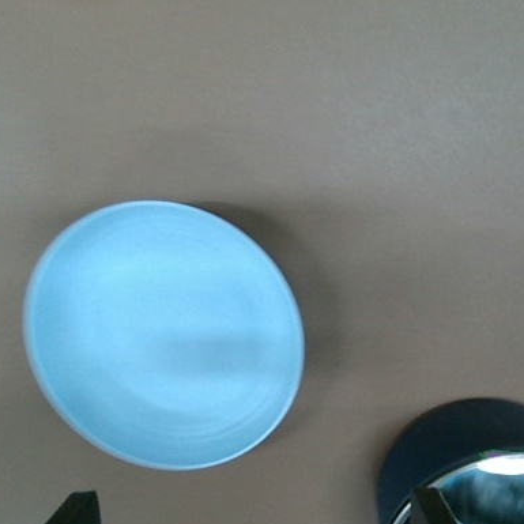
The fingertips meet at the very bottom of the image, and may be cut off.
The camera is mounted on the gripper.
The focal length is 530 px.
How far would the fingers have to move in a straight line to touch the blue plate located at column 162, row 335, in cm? 24.8 cm
